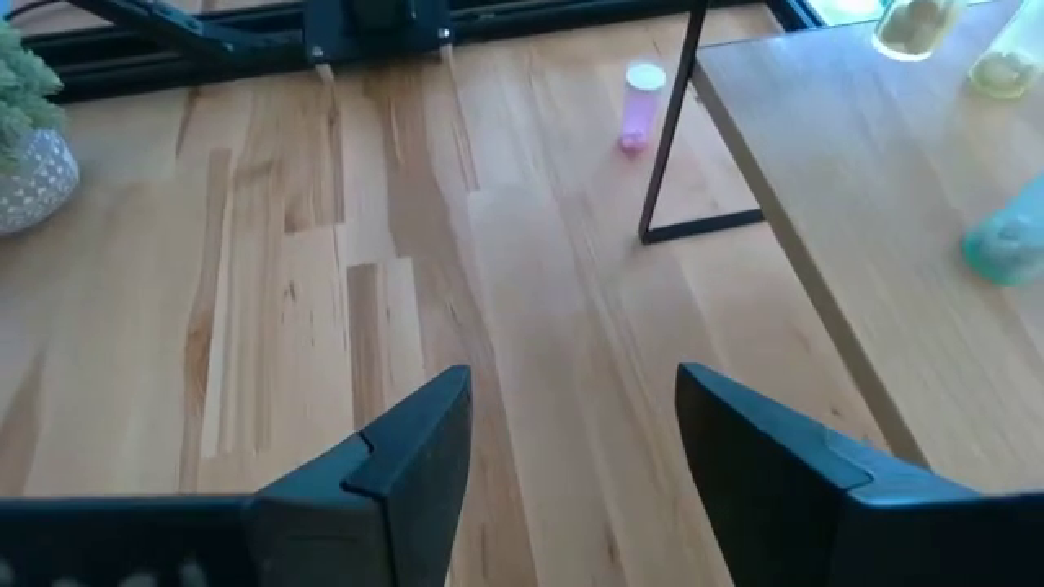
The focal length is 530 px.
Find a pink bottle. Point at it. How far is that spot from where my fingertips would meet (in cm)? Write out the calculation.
Where the fingertips would meet: at (585, 385), depth ≈ 10.9 cm
Pink bottle: at (646, 79), depth ≈ 36.1 cm
Forward = object depth − fingertip depth = 36.1 − 10.9 = 25.2 cm
Right of the fingertips ≈ 6.6 cm
Down from the fingertips ≈ -16.6 cm
Straight-line distance = √(forward² + right² + down²) = √(25.2² + 6.6² + (-16.6)²) = 30.9 cm
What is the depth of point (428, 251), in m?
0.366
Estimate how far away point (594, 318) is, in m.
0.338
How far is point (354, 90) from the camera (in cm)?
45.0
